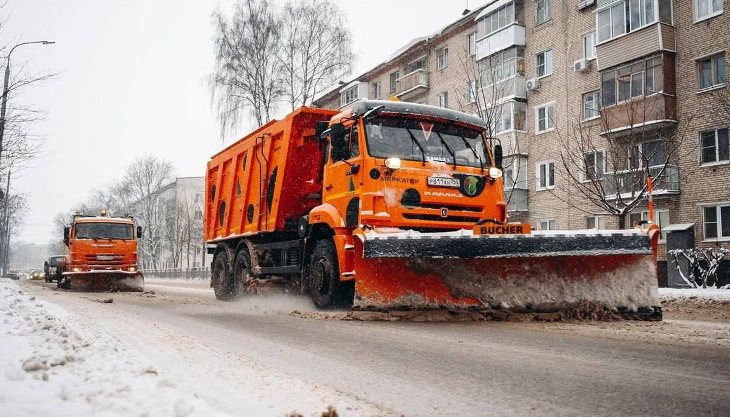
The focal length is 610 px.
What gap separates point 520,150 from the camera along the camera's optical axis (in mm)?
27366

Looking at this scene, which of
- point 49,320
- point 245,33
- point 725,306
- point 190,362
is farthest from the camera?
point 245,33

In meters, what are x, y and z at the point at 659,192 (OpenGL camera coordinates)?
(9.96, 0.55, -20.65)

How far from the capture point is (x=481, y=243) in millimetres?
7439

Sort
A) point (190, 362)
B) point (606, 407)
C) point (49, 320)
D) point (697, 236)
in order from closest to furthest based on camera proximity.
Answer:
1. point (606, 407)
2. point (190, 362)
3. point (49, 320)
4. point (697, 236)

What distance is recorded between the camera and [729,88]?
1739 cm

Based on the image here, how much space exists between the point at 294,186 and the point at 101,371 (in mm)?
6932

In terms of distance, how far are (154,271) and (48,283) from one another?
64.8ft

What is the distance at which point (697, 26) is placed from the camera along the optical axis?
20772 mm

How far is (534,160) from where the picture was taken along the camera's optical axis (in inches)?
1065

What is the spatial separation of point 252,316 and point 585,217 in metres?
18.3

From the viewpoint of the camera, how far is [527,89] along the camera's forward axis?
27322 mm

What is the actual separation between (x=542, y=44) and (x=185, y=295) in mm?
18865

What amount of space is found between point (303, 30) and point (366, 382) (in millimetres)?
26305

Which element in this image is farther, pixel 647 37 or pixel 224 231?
pixel 647 37

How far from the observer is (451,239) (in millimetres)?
7404

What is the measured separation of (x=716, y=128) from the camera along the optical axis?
65.5 ft

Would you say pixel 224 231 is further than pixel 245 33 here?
No

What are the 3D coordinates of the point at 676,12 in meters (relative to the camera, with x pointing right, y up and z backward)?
(10.95, 6.90, -21.48)

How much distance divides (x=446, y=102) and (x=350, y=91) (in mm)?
10542

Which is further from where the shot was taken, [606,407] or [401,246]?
[401,246]

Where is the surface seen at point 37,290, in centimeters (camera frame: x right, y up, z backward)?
(-1060, -264, -2002)

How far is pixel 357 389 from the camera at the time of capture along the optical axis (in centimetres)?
387
